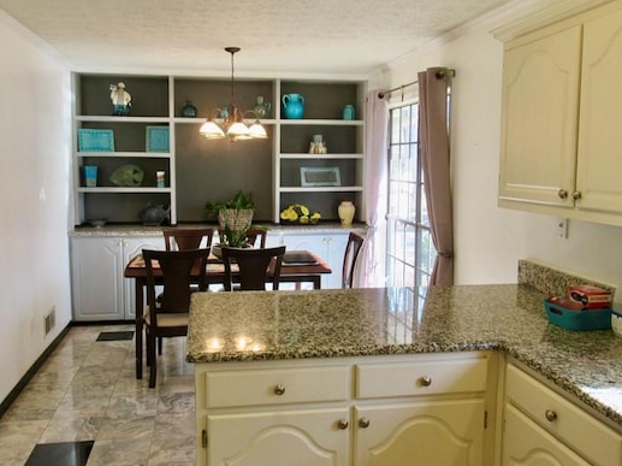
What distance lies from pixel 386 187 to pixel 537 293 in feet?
8.58

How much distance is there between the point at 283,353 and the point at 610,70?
1.40 m

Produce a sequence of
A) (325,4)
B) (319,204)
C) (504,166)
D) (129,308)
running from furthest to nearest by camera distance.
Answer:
(319,204) → (129,308) → (325,4) → (504,166)

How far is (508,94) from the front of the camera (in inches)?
95.2

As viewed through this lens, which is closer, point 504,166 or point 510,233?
point 504,166

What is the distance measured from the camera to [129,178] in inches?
211

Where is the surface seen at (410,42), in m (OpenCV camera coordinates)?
(0.72, -1.38, 4.04)

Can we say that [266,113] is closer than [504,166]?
No

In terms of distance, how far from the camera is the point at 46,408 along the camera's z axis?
3317 mm

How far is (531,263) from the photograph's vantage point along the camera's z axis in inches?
112

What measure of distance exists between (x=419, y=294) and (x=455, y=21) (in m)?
1.78

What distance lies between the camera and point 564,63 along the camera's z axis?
2.03m

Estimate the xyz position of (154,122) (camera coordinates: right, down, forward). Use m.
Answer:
(-1.49, -1.06, 5.25)

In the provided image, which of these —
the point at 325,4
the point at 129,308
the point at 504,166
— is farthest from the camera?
the point at 129,308

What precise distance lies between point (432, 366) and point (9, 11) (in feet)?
9.87

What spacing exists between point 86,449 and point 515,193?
2.44m

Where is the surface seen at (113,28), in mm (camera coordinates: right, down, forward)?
(-1272, -1319, 3518)

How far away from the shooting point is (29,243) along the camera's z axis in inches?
147

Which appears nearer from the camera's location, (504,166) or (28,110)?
(504,166)

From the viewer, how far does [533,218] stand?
9.39ft

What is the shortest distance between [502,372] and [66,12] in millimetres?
2969

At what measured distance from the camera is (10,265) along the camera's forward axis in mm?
3334

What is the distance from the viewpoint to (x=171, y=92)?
5172 millimetres
